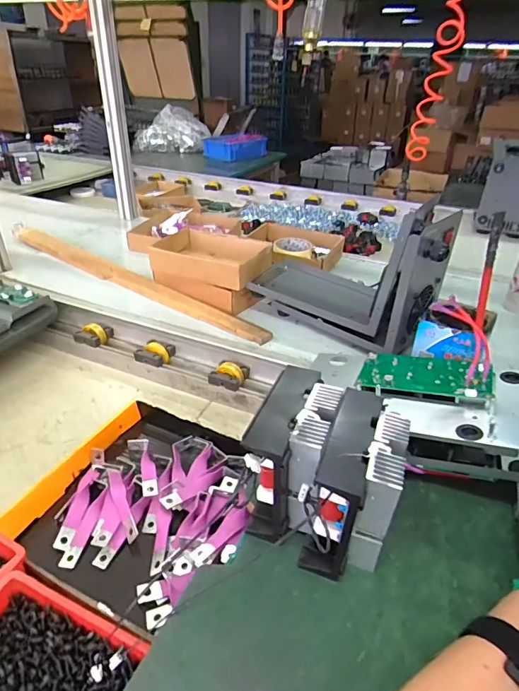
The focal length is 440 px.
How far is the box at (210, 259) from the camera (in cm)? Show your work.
Endpoints: (149, 247), (267, 269)
Actual span ≈ 23.9 cm
Span in pixels = √((267 - 149)² + (269 - 247)²) = 120 px
Depth = focal length · actual span / span in pixels = 440 · 23.9 / 120 = 87.6 cm
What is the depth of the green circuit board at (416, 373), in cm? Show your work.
Endpoints: (359, 372), (493, 384)
Actual span ≈ 17.1 cm
Span in pixels = √((493 - 359)² + (384 - 372)²) = 135 px
Depth = focal length · actual span / span in pixels = 440 · 17.1 / 135 = 55.7 cm
